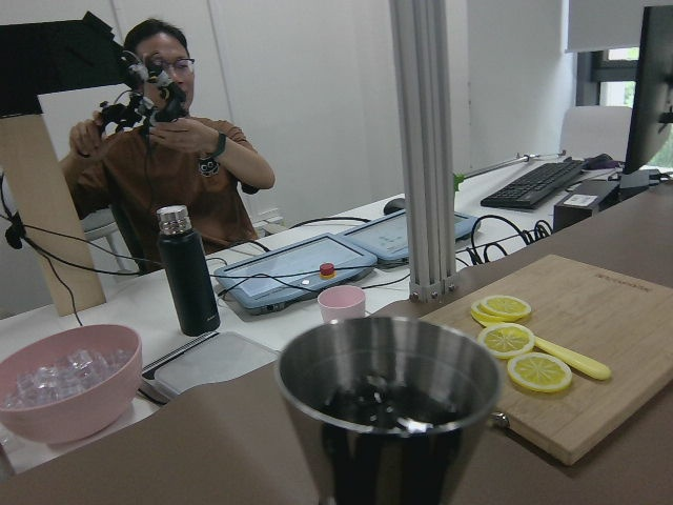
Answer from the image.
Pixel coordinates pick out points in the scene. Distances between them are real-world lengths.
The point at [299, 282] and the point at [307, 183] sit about 1897mm from each other.
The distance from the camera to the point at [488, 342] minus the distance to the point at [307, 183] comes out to -2256mm.
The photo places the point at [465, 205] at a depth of 1355mm.
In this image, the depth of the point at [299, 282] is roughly 941mm.
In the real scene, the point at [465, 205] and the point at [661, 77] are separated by 523mm, point to point.
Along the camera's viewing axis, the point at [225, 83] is 2393mm out.
